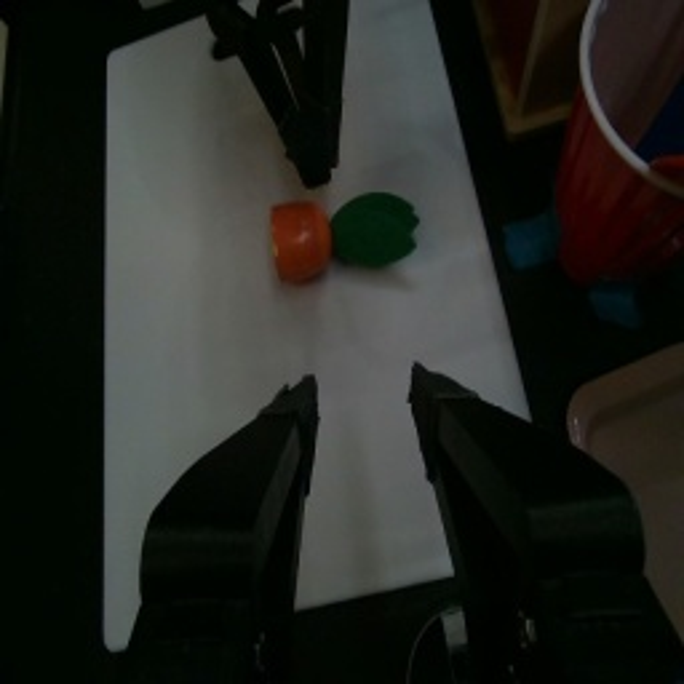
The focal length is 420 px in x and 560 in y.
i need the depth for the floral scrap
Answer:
floral scrap not visible
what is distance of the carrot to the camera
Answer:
0.263 m
